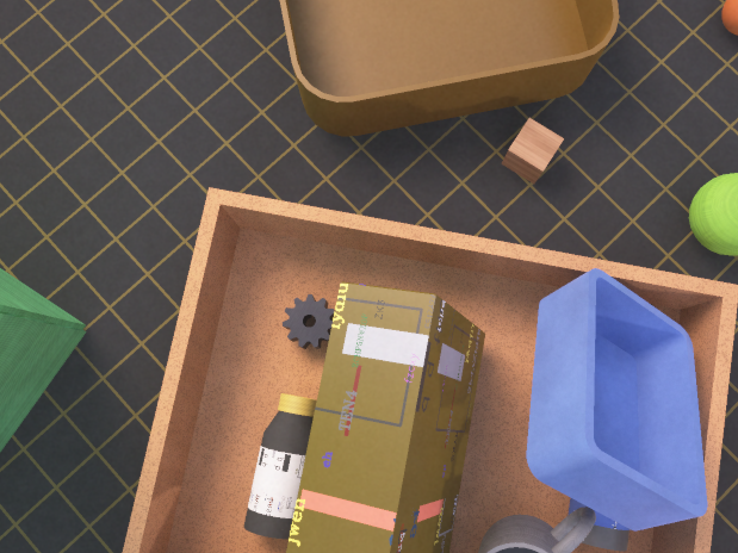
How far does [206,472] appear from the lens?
55.0cm

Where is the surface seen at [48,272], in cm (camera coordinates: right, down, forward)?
(-27.1, -0.3, 58.4)

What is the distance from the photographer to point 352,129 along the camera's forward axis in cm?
58.5

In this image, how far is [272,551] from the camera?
0.54m

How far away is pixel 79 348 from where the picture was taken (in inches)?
22.54

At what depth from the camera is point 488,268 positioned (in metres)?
0.55

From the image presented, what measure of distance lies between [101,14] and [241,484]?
0.43 metres

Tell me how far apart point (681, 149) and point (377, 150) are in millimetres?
266

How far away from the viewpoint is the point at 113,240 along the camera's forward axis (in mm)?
588

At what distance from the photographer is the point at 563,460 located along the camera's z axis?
0.40 m

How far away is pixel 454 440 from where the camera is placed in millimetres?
489

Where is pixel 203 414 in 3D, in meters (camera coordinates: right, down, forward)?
(-0.135, 0.112, 0.558)

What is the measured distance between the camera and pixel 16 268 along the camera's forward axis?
58.6 cm

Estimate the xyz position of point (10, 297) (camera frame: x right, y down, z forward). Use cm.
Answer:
(-25.4, 1.5, 49.1)

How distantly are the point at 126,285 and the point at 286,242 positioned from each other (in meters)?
0.14
